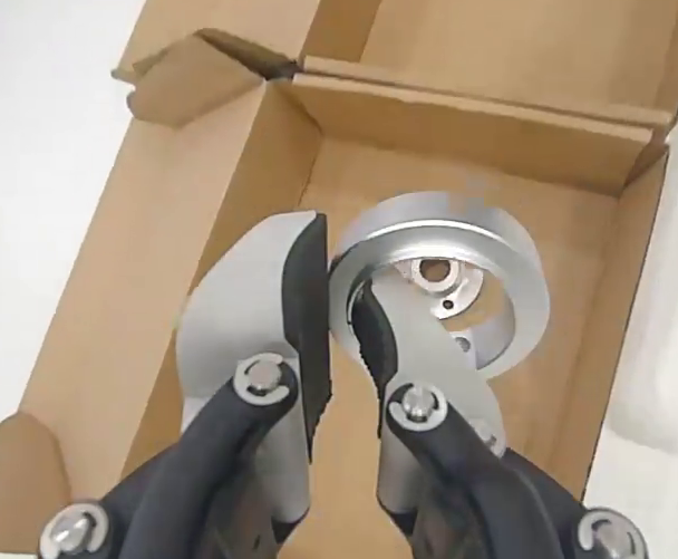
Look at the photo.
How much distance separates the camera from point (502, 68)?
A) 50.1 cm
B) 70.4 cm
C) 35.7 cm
C)

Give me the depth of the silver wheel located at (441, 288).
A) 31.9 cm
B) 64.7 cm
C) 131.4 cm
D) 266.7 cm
A)

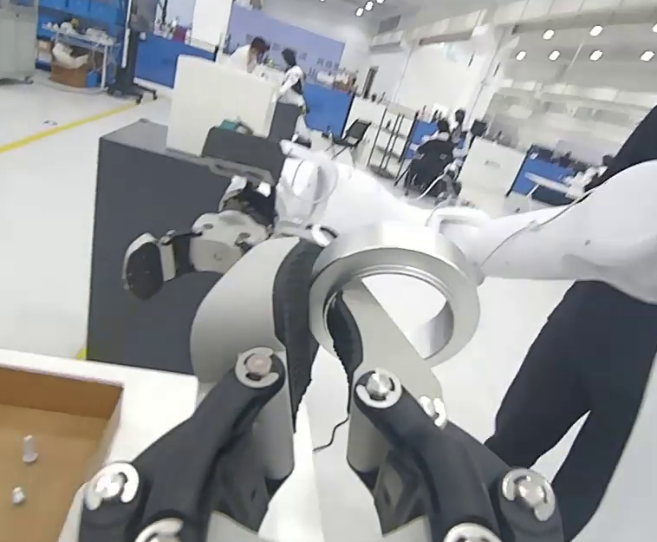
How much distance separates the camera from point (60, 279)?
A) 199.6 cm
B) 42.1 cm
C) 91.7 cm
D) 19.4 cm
A)

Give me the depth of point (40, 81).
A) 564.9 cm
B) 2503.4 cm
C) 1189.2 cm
A)

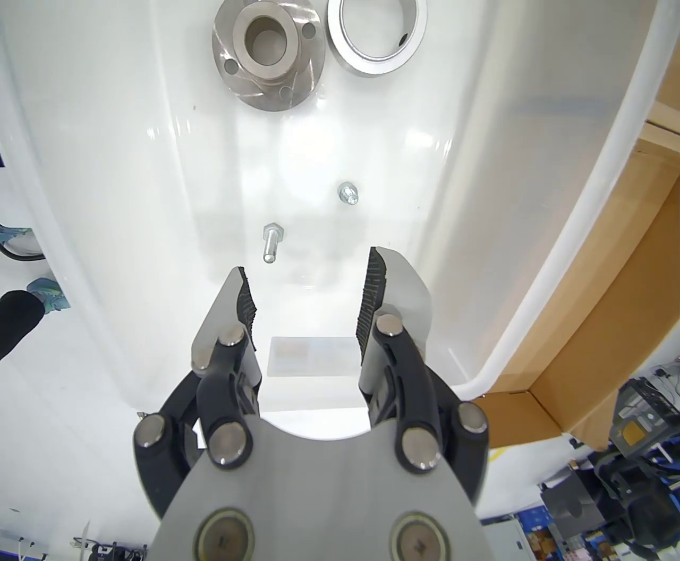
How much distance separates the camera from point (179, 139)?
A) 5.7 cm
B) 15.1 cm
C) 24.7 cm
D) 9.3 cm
B)

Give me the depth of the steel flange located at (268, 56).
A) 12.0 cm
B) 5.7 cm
A)

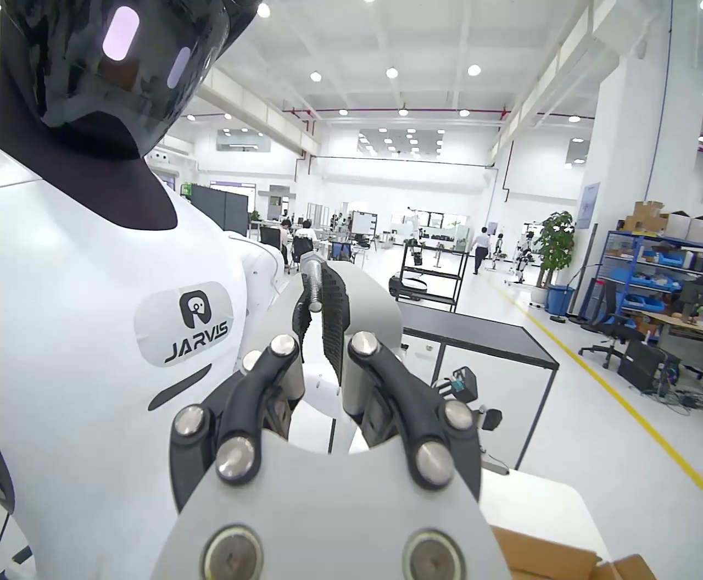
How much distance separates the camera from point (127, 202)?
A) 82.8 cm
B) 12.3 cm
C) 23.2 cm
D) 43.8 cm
C)

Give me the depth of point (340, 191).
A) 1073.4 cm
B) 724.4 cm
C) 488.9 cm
B)

